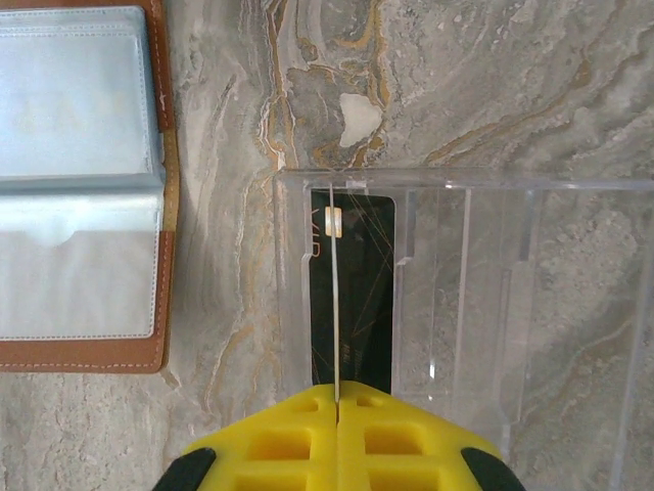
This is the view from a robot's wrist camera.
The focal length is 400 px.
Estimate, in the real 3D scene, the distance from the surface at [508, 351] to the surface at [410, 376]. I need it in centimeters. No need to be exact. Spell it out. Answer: Five centimetres.
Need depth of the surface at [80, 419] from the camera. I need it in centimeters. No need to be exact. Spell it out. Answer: Twenty centimetres.
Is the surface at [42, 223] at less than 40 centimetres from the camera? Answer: Yep.
